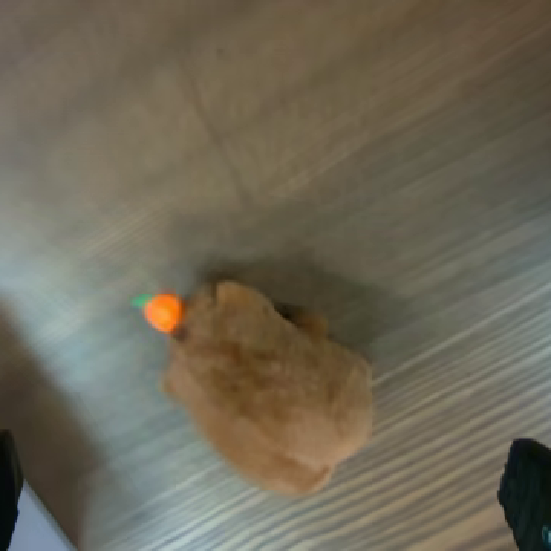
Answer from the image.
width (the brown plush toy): 11 cm
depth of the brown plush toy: 22 cm
